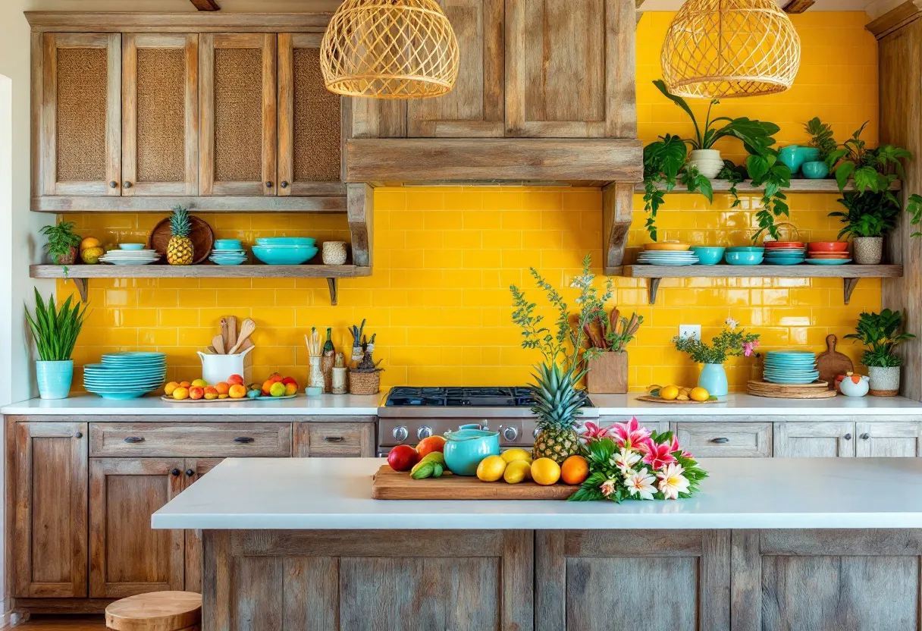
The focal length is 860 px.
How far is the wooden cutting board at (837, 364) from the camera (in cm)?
480.1
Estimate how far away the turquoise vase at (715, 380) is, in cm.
459.4
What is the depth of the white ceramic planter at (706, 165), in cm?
455.1
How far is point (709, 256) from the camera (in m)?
4.594
